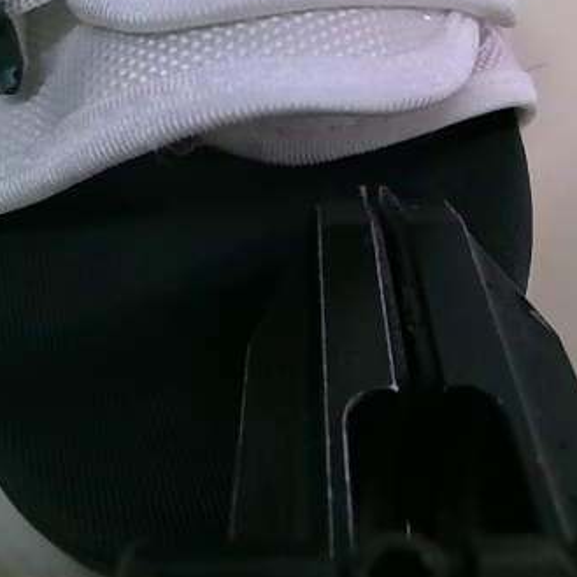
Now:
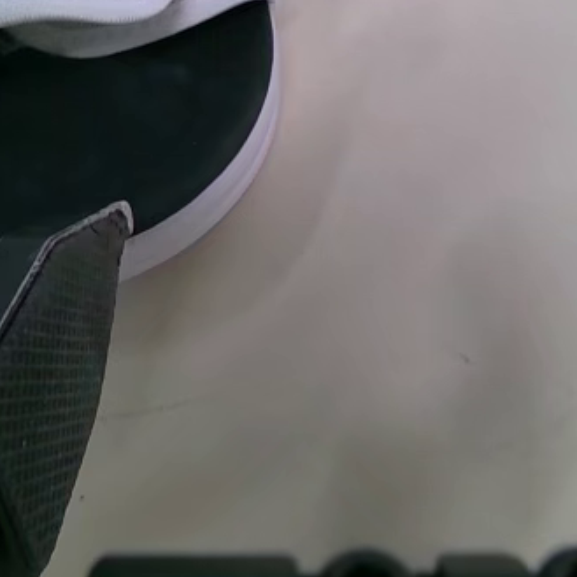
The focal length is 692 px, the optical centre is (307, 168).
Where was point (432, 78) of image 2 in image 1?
out of view
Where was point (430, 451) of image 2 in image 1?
out of view
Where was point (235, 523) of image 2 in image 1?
out of view
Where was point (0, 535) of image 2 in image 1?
on the gripper
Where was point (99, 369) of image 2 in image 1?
on the gripper
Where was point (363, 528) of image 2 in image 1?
out of view
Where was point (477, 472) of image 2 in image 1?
out of view
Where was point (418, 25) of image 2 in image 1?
out of view
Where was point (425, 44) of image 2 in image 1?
out of view
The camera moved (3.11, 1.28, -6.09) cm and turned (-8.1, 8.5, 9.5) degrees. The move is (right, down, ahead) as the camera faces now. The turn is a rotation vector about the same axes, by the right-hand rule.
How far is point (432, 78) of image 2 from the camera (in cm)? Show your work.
In image 1: out of view, so can't triangulate
Estimated depth ≈ 20.0 cm
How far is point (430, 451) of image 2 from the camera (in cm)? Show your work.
In image 1: out of view, so can't triangulate
Estimated depth ≈ 13.8 cm
